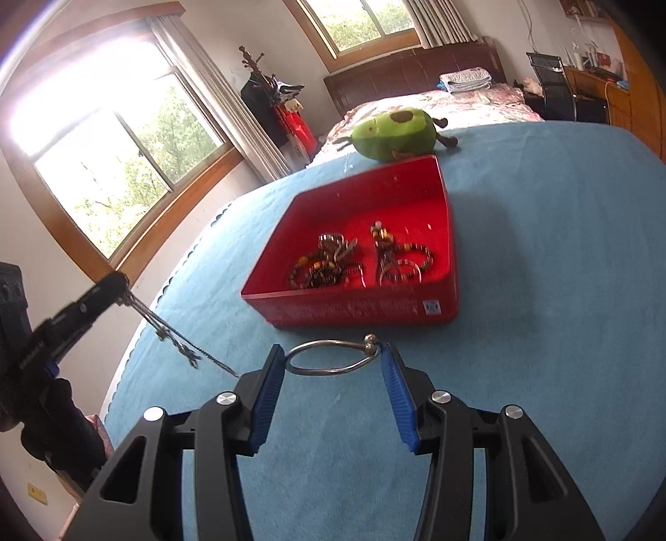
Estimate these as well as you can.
From where this photo was taken, how far away is the point at (438, 356)?
21.5 cm
how far away is the point at (252, 316) from the camera in this shot
37.8 cm
Is the point at (245, 176) out past 400 cm from the camera? Answer yes or no.
No
depth from camera for the point at (182, 126)
144.3 cm
